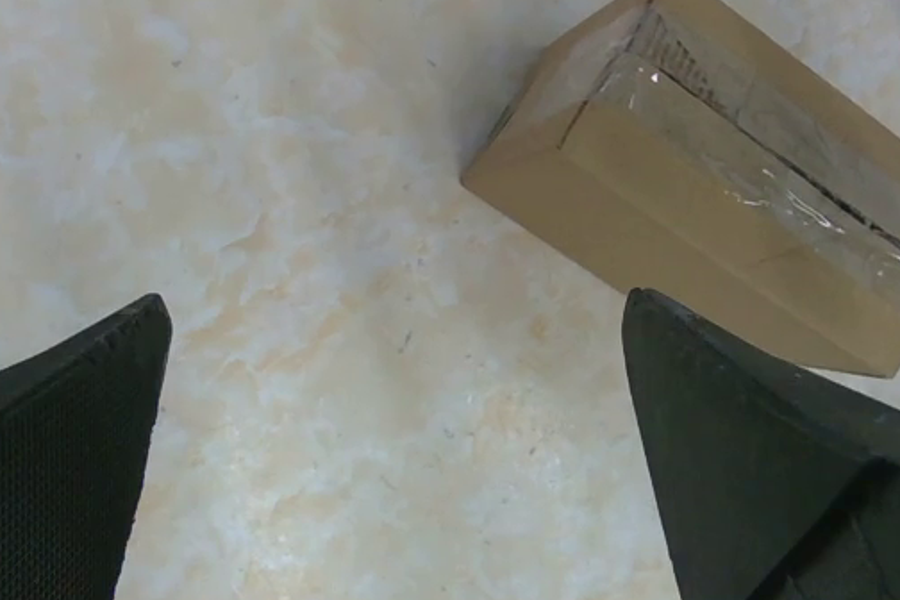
range to the box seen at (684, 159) (inches): 12
left/right shift for the box (inches): right by 4
